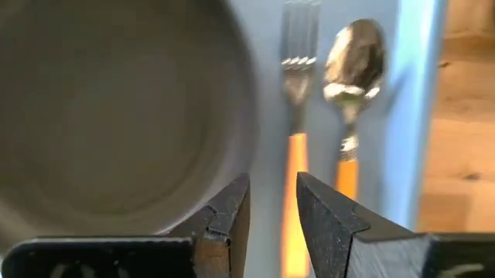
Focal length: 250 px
Prompt: Relative to the gripper's current aim, how far over and up or down is the fork? Answer in m.
Response: 0.025m to the right, 0.039m up

Prompt: What's the fingertip-to-target distance if the target is the spoon? Answer in m.
Response: ~0.109m

Prompt: How far must I push the gripper forward so the fingertips line up with the fork? Answer in m.
Response: ~0.100m

